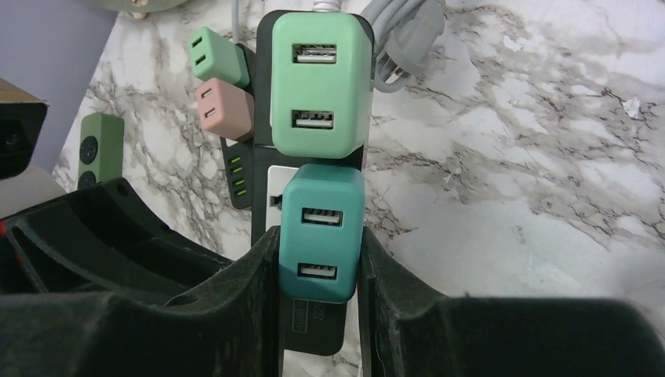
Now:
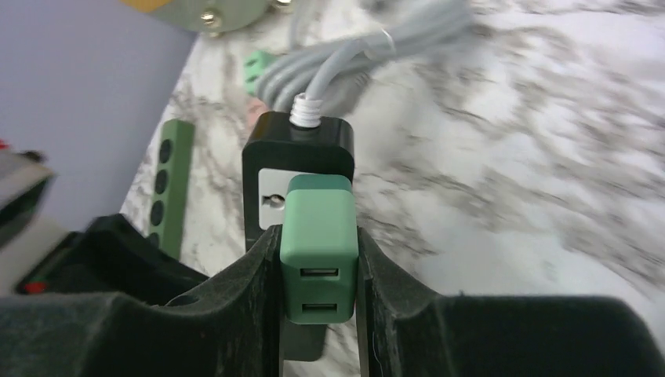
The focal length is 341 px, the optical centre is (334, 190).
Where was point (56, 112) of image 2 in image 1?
out of view
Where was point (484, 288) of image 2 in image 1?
[461, 259]
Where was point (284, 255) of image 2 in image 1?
moved
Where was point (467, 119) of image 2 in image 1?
[430, 97]
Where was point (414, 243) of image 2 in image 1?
[387, 223]
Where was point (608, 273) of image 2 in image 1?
[572, 230]
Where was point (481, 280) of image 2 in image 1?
[457, 251]
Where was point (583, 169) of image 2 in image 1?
[542, 137]
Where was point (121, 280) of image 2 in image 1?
hidden
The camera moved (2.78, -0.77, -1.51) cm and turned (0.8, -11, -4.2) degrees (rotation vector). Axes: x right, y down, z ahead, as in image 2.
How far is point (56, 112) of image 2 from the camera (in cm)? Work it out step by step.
In image 1: out of view, so can't triangulate
Estimated depth ≈ 52.3 cm
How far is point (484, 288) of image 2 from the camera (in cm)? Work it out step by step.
In image 1: (461, 259)
Lens distortion: small
With the camera's turn undone = (461, 259) rotated by (-0.8, 11, 4.2) degrees = (536, 284)
Shift in x = 536 - 484 = 52 px
Pixels from centre = 536 - 334 = 202 px
Depth = (focal length * move right - pixels from centre * move ahead) / shift = (341 * 2.78 - 202 * (-1.51)) / 52 = (947.98 - (-305.02)) / 52 = 1253 / 52 = 24.1 cm
